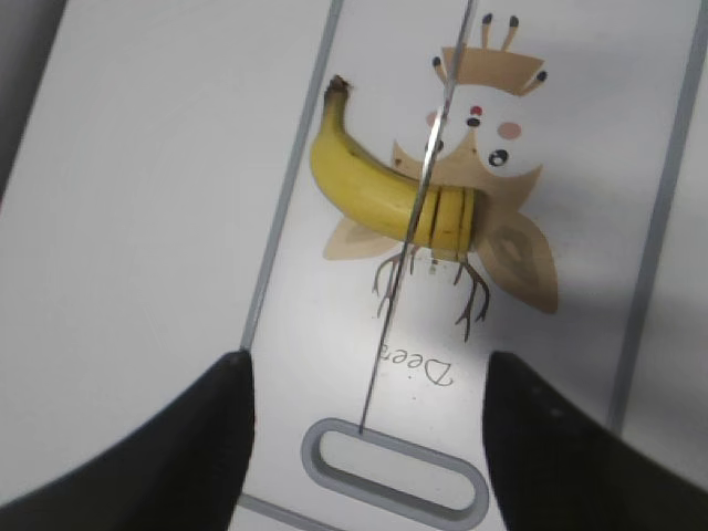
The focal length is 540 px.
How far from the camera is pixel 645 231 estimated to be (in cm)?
29.6

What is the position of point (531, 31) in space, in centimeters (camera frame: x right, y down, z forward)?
(10.1, -12.7, 31.8)

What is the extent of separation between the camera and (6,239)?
397 millimetres

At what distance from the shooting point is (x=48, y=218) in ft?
1.28

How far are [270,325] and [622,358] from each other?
20.3 cm

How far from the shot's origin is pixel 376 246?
0.33m

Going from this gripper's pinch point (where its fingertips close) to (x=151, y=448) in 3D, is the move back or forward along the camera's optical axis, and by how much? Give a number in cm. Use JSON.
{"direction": "back", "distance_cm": 4.0}

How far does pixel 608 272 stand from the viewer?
0.979 feet

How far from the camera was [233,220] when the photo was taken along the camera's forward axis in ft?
1.17

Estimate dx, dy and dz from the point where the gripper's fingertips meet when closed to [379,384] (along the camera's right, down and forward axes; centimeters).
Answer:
(1.1, 4.7, 20.2)

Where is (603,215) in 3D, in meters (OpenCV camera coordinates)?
(0.135, -0.019, 0.301)

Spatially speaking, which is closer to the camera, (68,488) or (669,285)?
(68,488)

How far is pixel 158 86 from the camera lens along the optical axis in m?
0.38

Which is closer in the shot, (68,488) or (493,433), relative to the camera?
(68,488)

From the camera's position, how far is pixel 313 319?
334 mm

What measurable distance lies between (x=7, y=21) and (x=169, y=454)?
17.18 inches

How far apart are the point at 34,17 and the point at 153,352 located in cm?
26.9

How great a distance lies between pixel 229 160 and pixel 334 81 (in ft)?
0.29

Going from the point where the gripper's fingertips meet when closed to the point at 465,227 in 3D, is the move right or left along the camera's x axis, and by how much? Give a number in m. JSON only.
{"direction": "right", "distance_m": 0.055}

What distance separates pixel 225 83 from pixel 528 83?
19.5 cm

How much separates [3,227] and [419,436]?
32.9 cm

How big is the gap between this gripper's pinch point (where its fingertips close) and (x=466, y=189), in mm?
192

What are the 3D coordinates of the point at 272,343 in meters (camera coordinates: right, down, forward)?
(-0.053, 0.058, 0.339)

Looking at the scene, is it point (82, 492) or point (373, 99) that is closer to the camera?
point (82, 492)

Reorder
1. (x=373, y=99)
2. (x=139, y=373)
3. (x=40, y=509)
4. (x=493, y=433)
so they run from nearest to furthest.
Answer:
(x=40, y=509) → (x=493, y=433) → (x=373, y=99) → (x=139, y=373)

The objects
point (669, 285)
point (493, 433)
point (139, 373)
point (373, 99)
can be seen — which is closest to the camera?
point (493, 433)

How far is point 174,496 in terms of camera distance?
0.08 metres
